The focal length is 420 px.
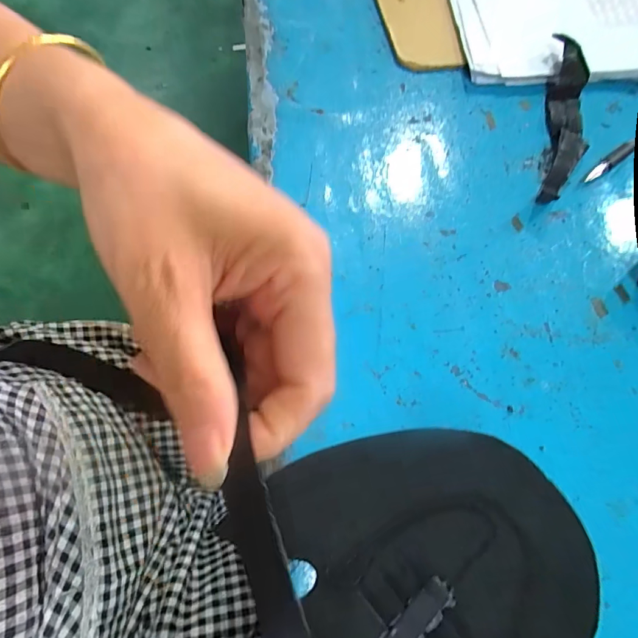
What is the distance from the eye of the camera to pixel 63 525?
0.844 ft

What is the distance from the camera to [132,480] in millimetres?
318

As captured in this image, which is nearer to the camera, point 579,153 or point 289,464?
point 289,464

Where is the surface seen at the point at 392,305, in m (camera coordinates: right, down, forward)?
(0.049, -0.009, 0.277)

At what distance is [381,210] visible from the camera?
1.006ft

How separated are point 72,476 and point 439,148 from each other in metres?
0.354

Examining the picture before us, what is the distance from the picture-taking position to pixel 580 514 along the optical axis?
0.234 meters

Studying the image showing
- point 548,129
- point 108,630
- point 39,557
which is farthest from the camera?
point 548,129

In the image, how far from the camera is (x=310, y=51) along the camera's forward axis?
0.362 metres

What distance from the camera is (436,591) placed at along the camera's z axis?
8.48 inches

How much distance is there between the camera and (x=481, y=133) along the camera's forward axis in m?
0.338

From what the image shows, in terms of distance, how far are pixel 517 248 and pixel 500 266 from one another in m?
0.021

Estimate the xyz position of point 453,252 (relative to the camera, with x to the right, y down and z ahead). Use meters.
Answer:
(0.094, -0.046, 0.294)

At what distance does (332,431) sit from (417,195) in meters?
0.185

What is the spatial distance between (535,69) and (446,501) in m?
0.353

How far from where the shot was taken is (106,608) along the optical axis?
0.875 feet

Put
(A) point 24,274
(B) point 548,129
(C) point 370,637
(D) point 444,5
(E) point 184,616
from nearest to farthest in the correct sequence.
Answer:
(C) point 370,637
(E) point 184,616
(B) point 548,129
(D) point 444,5
(A) point 24,274

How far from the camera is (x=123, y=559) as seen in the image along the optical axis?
0.289 metres

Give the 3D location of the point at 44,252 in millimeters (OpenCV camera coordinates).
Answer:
(-743, -179, 1132)

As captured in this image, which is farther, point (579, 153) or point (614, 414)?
point (579, 153)

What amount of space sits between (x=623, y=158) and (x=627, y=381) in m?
0.179

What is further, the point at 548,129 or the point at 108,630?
the point at 548,129

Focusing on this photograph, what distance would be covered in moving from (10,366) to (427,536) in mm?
308
